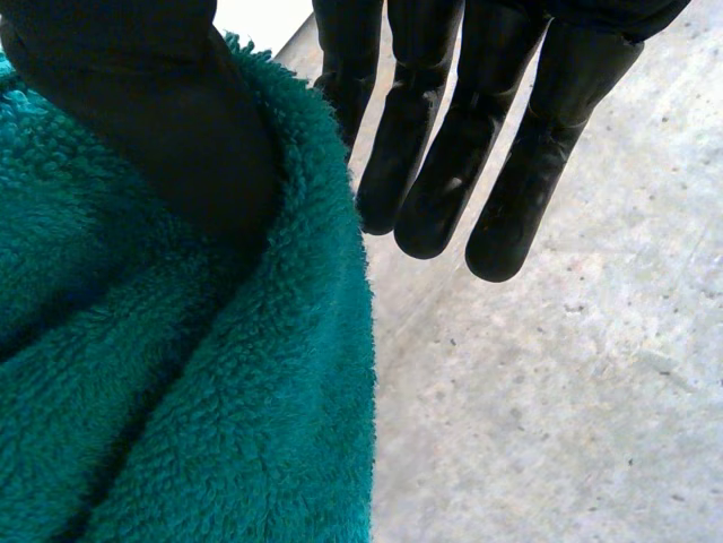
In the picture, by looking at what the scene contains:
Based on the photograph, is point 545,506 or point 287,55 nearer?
point 545,506

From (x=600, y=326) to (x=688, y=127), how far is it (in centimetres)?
31.9

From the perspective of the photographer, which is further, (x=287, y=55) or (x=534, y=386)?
(x=287, y=55)

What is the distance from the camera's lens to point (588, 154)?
0.672m

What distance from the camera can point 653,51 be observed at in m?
0.677

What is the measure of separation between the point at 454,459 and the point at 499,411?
0.091 meters

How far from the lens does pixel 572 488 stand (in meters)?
0.560

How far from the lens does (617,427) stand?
563mm

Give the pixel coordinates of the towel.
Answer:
(170, 397)

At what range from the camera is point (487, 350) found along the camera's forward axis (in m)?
0.639

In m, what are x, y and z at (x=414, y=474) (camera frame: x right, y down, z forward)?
(0.079, 0.290, 0.621)

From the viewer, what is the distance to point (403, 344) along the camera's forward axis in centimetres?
67.8

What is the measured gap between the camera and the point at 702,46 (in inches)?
25.80

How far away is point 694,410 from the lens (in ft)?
1.781

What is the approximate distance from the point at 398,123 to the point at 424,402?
557 millimetres

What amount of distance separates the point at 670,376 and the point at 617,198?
0.827ft

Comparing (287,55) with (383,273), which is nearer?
(383,273)

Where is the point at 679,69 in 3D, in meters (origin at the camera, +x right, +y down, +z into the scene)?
(0.481, -0.296, 0.658)
